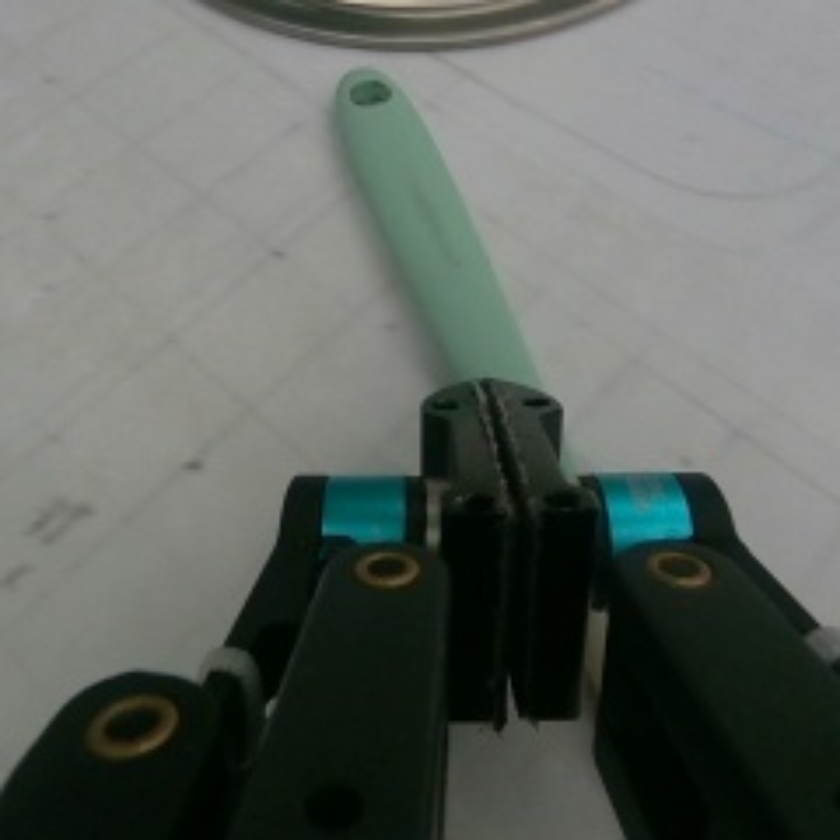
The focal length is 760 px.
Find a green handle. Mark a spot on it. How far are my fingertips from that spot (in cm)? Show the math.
Where the fingertips would meet: pixel (465, 463), depth ≈ 11.2 cm
Green handle: pixel (404, 176), depth ≈ 13.6 cm
Forward = object depth - fingertip depth = 13.6 - 11.2 = 2.4 cm
Right of the fingertips ≈ -0.9 cm
Down from the fingertips ≈ -5.0 cm
Distance = sqrt(forward^2 + right^2 + down^2) = sqrt(2.4^2 + (-0.9)^2 + (-5.0)^2) = 5.6 cm
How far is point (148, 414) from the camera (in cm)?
11.8
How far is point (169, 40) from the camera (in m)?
0.157
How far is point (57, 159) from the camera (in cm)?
14.3
